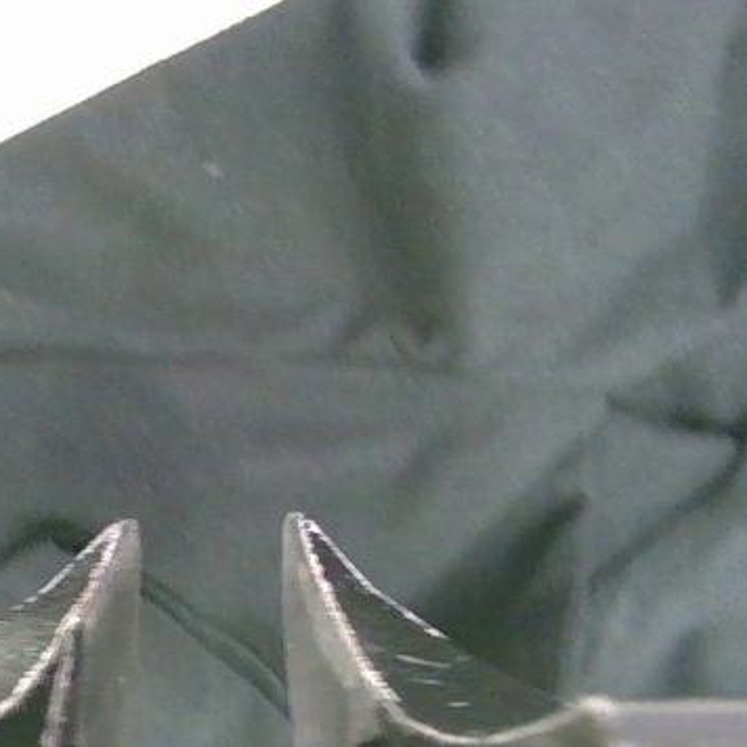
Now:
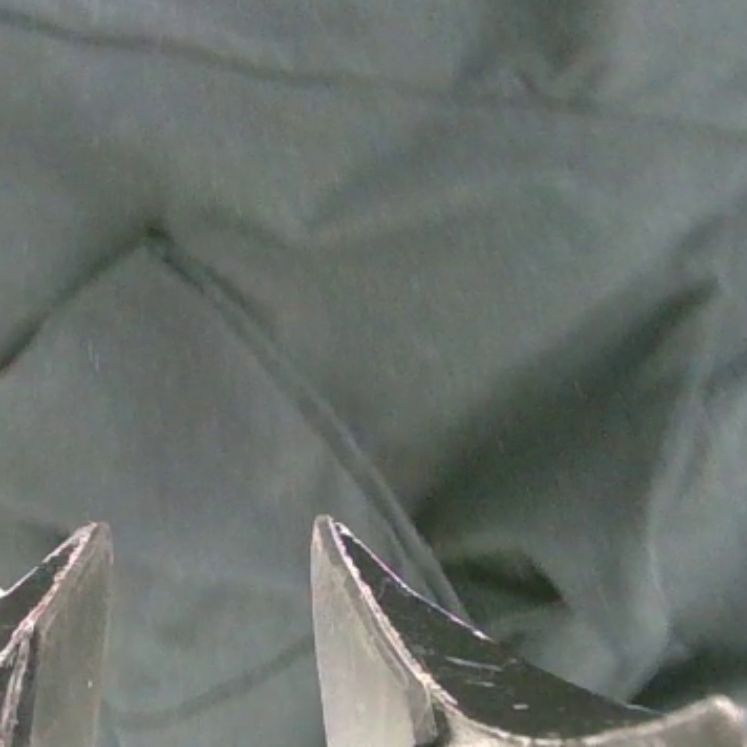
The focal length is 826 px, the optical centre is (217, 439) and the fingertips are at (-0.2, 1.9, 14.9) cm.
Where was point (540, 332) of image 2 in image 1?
[435, 557]
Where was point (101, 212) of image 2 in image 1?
[5, 507]
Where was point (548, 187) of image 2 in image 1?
[426, 437]
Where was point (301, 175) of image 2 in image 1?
[198, 449]
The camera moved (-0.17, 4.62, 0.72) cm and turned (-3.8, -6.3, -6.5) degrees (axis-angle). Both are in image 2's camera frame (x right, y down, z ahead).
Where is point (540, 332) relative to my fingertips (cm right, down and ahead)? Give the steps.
Same point in image 1: (435, 557)
Lens distortion: small
Corrected for the turn = (435, 557) rotated by (3.8, 6.3, 6.5) degrees = (521, 534)
Disparity in y = 534 − 332 = 202 px
Pixels from centre = 534 − 439 = 95 px
Depth = (focal length × move down − pixels from centre × move ahead) / disparity = (826 × 4.62 − 95 × 0.72) / 202 = (3816.12 − 68.4) / 202 = 3747.72 / 202 = 18.6 cm
Right of the camera = (x − centre x) × depth / focal length = (540 − 217) × 18.6 / 826 = 7.3 cm
Down from the camera = (y − centre y) × depth / focal length = (332 − 439) × 18.6 / 826 = -2.4 cm
Offset = (right, down, depth) − fingertips = (7.3, -2.4, 18.6) − (-0.2, 1.9, 14.9) = (7.5, -4.3, 3.7) cm
Between the fingers? no
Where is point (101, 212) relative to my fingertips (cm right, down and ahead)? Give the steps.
Same point in image 1: (5, 507)
Lens distortion: small
Corrected for the turn = (5, 507) rotated by (3.8, 6.3, 6.5) degrees = (97, 432)
Disparity in y = 432 − 212 = 220 px
Pixels from centre = 432 − 439 = -7 px
Depth = (focal length × move down − pixels from centre × move ahead) / disparity = (826 × 4.62 − (-7) × 0.72) / 220 = (3816.12 − (-5.04)) / 220 = 3821.16 / 220 = 17.4 cm
Right of the camera = (x − centre x) × depth / focal length = (101 − 217) × 17.4 / 826 = -2.4 cm
Down from the camera = (y − centre y) × depth / focal length = (212 − 439) × 17.4 / 826 = -4.8 cm
Offset = (right, down, depth) − fingertips = (-2.4, -4.8, 17.4) − (-0.2, 1.9, 14.9) = (-2.2, -6.7, 2.5) cm
Between the fingers? no
